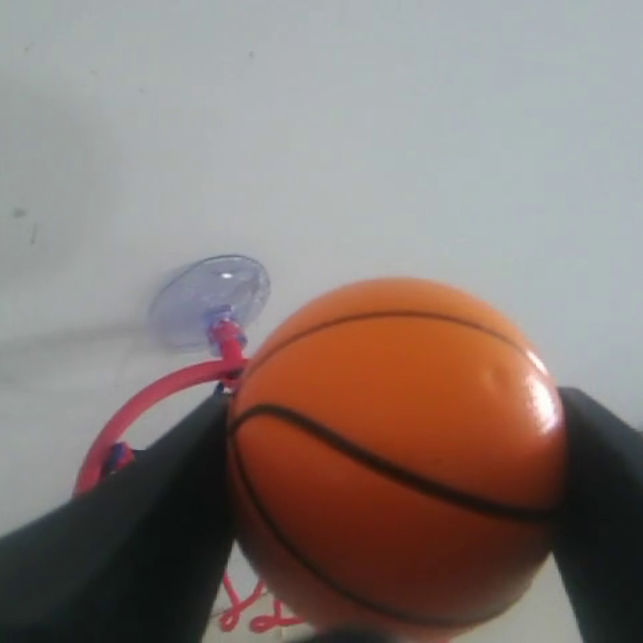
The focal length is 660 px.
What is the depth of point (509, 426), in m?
0.10
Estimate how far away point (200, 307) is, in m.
0.20
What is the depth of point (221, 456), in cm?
10.4
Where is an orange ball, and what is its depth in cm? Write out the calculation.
Pixel: (397, 445)
Edge pixels: (229, 459), (564, 459)
Apparent size = 564 − 229 = 335 px
True size ≈ 5.2 cm
Distance from the camera = focal length × true size ÷ apparent size = 660 × 5.2 ÷ 335 = 10.2 cm
